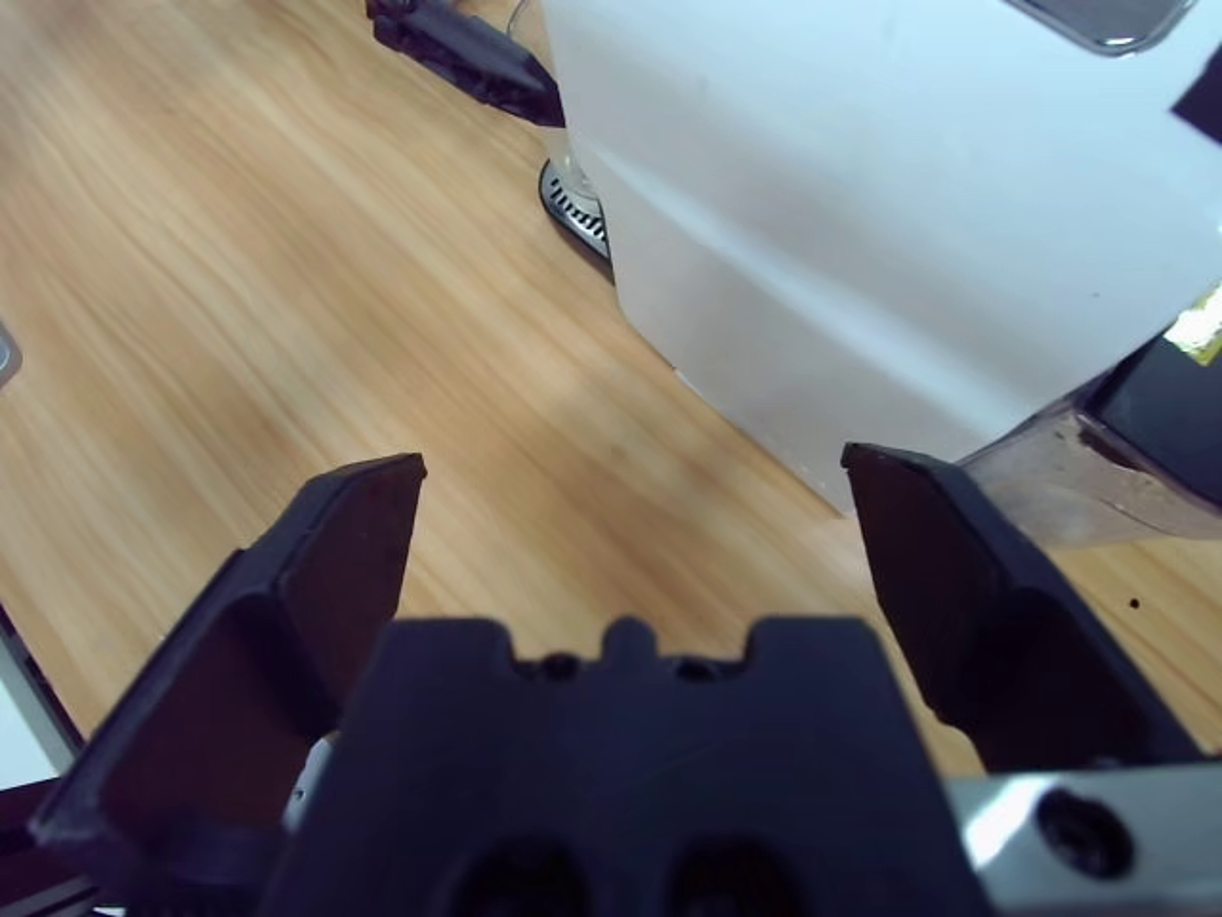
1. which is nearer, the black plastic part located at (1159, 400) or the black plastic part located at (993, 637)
the black plastic part located at (993, 637)
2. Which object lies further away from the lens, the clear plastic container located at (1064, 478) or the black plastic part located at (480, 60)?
the black plastic part
